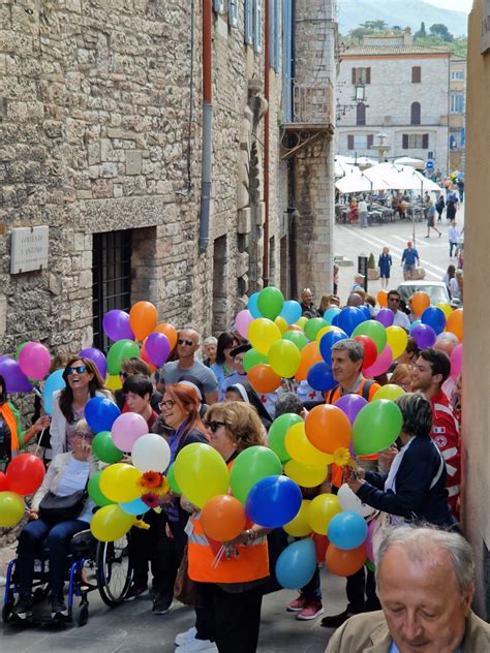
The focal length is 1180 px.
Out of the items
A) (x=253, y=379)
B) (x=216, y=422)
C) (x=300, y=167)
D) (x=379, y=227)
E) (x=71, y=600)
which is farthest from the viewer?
(x=379, y=227)

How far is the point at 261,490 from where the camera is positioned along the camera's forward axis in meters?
5.17

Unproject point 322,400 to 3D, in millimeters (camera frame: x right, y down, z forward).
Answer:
(549, 527, 8422)

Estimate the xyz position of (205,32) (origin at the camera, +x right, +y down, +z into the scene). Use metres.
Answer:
(-0.44, -3.27, 13.16)

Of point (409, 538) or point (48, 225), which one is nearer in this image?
point (409, 538)

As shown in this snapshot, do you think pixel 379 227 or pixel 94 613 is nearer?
pixel 94 613

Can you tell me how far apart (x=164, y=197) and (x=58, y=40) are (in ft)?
10.1

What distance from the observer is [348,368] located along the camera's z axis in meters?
6.86

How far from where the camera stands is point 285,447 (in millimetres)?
6035

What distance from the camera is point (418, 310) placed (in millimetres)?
11539

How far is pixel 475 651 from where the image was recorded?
2.88 m

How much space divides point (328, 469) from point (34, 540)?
5.55 feet

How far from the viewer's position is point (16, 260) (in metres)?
8.33

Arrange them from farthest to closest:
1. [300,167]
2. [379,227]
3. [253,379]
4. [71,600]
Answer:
[379,227] → [300,167] → [253,379] → [71,600]

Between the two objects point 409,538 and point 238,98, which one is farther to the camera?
point 238,98

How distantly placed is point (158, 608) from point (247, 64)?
1153cm

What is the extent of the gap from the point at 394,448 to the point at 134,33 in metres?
6.34

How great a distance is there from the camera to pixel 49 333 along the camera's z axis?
9.08 meters

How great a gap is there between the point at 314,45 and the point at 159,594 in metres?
20.7

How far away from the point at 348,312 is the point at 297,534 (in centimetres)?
346

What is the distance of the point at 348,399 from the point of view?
247 inches

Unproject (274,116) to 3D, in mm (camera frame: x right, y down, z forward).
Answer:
(540, -3859, 21688)

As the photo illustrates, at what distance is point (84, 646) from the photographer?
6.34 metres
